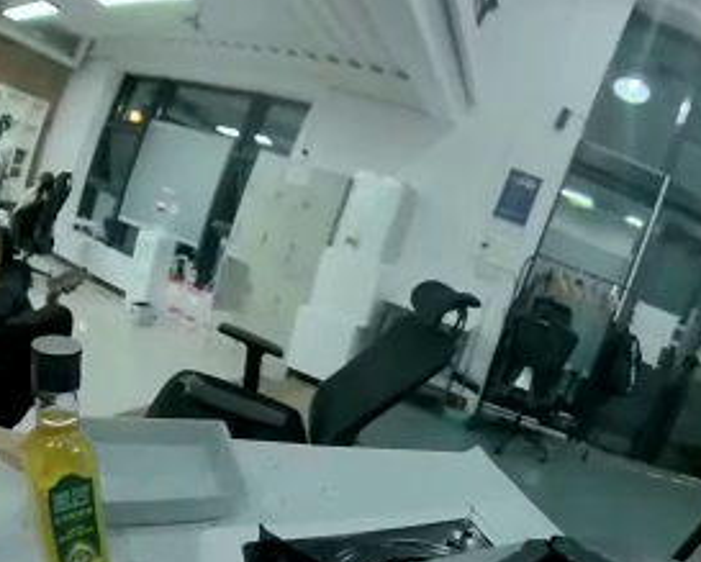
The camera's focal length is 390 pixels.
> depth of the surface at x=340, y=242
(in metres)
3.276 m
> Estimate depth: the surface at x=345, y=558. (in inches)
10.4 in
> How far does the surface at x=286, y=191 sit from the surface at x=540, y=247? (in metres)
2.184 m
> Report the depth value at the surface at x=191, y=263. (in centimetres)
464.0 cm
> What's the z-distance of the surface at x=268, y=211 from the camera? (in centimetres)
347.6 cm
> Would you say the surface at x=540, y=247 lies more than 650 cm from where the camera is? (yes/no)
no
